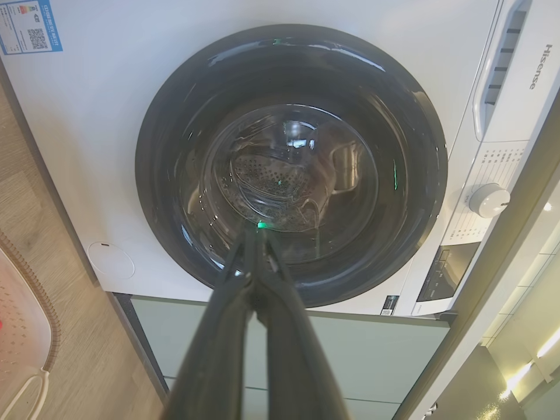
- Work out how far the point at x=346, y=266 is from the camera's viewpoint. Report lengths in metres. Just the number.
= 0.532
- If I'm looking through this camera, how far away is the point at x=427, y=185, in metres? Just the number.
= 0.425
- How far does the point at x=79, y=192 lie from the point of view of this shot, in metres? Just the number.
= 0.513
- Would the point at x=128, y=120 be farther from the viewpoint than the point at x=360, y=363? Yes or no?
= No.
- Pick the farther one: the point at x=258, y=179 or the point at x=66, y=395.
= point at x=66, y=395
- Can you estimate how far the point at x=66, y=395 is from the point at x=258, y=179, in metres? Just the number.
= 0.651
